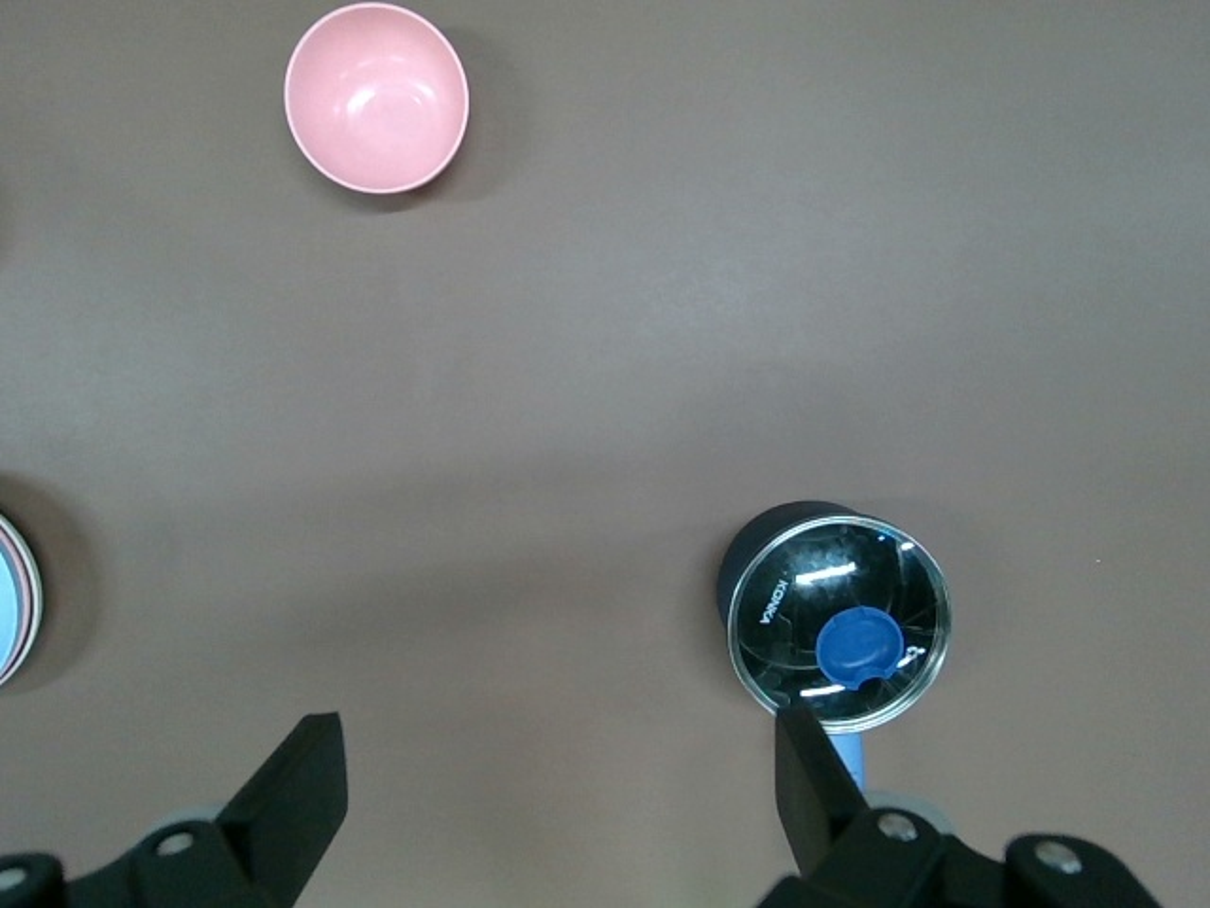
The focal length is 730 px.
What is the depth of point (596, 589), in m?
0.634
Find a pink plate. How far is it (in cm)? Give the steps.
Pixel: (375, 80)
Edges: (286, 97), (467, 97)
Span in the image = 467 - 286 = 181 px
Physical span ≈ 13.3 cm
Depth = focal length * physical span / span in the image = 730 * 13.3 / 181 = 53.6 cm
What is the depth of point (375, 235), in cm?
59.8
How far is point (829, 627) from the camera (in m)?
0.518
